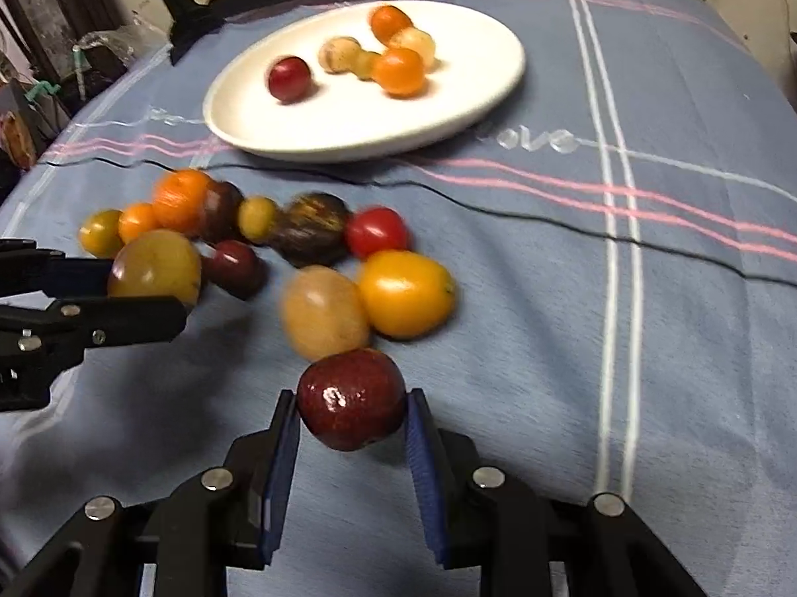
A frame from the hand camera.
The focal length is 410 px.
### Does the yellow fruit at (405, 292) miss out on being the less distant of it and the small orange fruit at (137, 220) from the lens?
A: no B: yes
A

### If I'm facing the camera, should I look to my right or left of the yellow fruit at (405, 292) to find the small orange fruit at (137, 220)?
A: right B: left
A

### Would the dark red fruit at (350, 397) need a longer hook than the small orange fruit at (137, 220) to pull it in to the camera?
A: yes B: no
B

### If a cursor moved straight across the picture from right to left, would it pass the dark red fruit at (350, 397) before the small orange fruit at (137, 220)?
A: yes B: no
A

